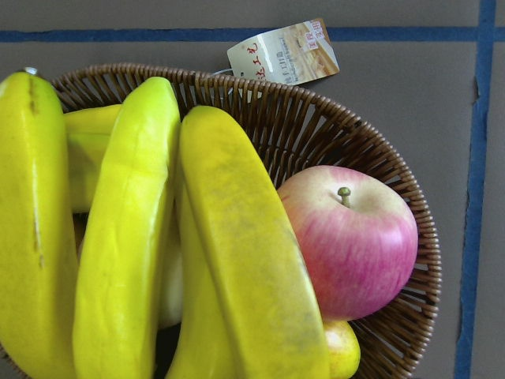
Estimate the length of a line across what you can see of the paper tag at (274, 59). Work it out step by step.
Actual span ≈ 7.1 cm
Opposite edges: (232, 71), (330, 44)
Span in pixels = √((330 − 232)² + (71 − 44)²) = 102 px
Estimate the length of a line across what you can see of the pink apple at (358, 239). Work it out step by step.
Actual span ≈ 7.7 cm
Opposite edges: (332, 166), (382, 306)
Span in pixels = √((382 − 332)² + (306 − 166)²) = 149 px
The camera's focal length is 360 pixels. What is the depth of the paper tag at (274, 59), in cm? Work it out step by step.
Depth = focal length × actual span / span in pixels = 360 × 7.1 / 102 = 25.1 cm
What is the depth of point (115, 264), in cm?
16.2
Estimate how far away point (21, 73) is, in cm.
19.6
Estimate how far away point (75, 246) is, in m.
0.195
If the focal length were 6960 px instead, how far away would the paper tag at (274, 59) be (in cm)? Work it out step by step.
Depth = focal length × actual span / span in pixels = 6960 × 7.1 / 102 = 484.5 cm
